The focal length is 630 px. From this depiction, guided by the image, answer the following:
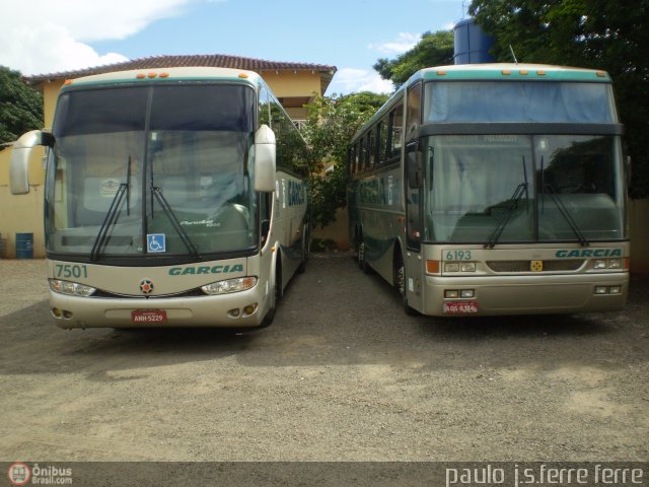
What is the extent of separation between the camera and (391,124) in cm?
966

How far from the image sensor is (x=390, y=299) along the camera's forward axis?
10719 mm

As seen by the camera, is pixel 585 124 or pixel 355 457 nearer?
pixel 355 457

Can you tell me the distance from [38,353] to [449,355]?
490 cm

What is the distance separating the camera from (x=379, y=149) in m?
11.0

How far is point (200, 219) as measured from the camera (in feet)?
22.9

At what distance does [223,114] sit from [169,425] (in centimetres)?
360

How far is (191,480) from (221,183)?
147 inches

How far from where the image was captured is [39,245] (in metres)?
19.5

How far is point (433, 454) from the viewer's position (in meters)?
4.36

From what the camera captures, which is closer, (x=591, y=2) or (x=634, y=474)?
(x=634, y=474)

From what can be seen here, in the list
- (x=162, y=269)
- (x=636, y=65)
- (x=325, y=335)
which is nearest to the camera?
(x=162, y=269)

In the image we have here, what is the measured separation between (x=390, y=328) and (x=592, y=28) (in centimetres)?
602

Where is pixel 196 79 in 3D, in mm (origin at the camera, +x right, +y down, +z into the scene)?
(-1474, -1881, 7277)

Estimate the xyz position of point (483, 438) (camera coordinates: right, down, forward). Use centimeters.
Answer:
(115, 142, 459)

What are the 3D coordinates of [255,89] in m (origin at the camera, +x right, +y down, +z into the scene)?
(-0.81, -1.79, 7.38)

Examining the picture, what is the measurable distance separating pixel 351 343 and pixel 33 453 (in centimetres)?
398

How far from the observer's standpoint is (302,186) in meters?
14.7

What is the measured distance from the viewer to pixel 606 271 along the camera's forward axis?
7.41 metres

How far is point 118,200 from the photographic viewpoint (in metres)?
6.93

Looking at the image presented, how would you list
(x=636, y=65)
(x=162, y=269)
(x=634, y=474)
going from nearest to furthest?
(x=634, y=474) < (x=162, y=269) < (x=636, y=65)

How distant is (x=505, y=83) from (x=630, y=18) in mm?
3040

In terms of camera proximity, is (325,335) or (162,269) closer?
(162,269)
